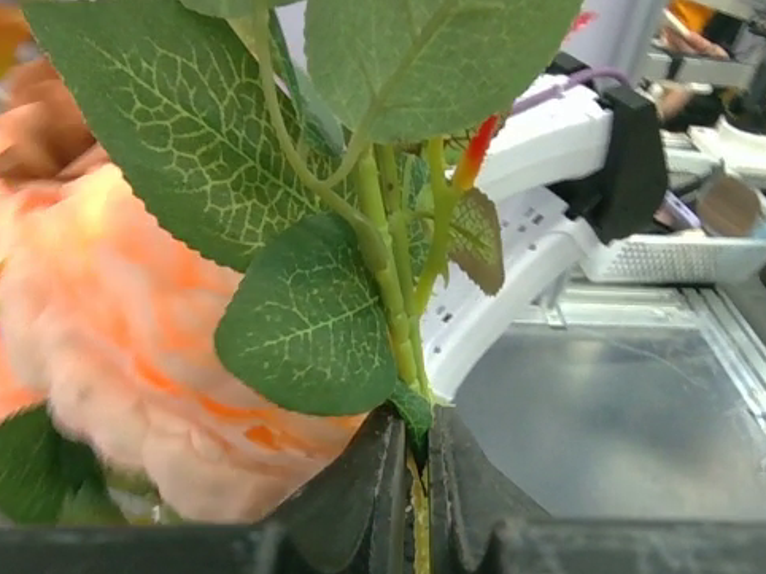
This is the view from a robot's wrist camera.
Query: Judging by the image, how wide do you think the veined leaf @ (299, 336) is? (in inches) Tell me briefly.
Result: Looks like 1.2 in.
